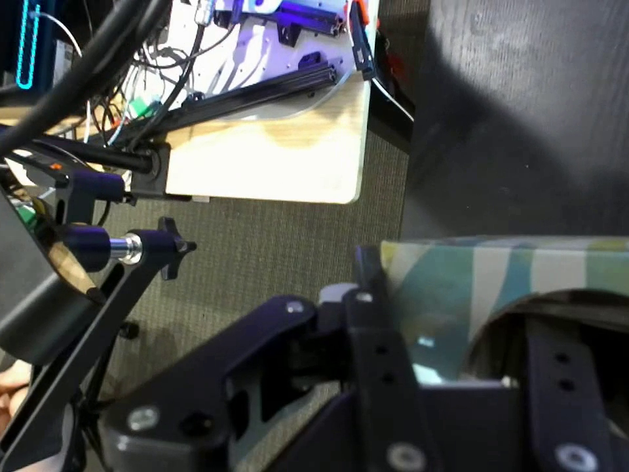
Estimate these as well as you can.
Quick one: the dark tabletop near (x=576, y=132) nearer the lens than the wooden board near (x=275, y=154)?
Yes.

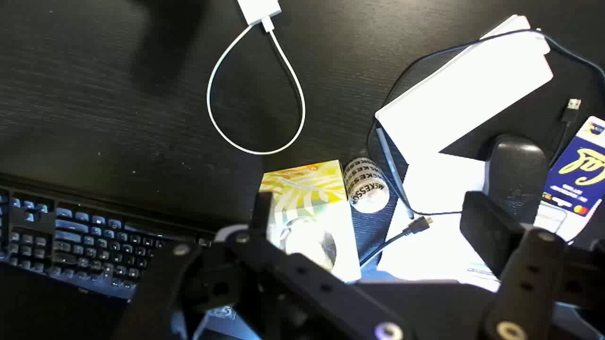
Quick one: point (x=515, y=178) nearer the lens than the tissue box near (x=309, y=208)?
No.

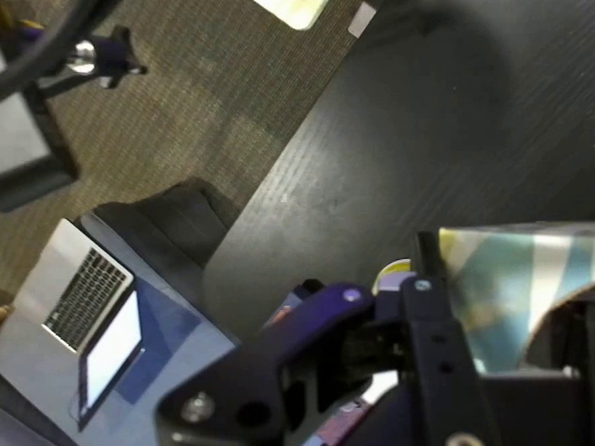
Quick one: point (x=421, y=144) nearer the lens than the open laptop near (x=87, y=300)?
Yes.

